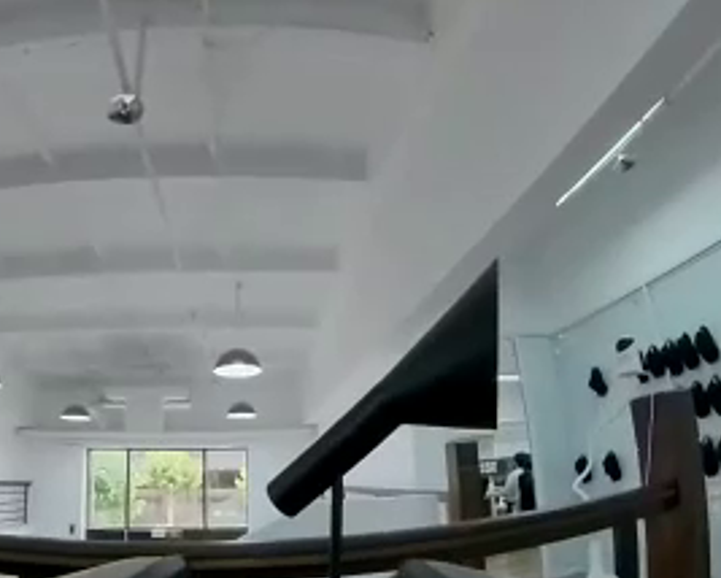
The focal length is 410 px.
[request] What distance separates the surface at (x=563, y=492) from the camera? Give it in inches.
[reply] 141.6 inches
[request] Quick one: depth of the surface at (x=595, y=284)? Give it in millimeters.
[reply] 3748 millimeters
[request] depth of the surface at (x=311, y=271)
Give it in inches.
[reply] 199.3 inches
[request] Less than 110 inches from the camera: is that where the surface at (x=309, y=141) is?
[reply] no
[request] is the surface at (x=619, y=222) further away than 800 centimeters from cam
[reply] no
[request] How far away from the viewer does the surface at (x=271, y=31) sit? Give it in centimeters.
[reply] 247.2 centimeters
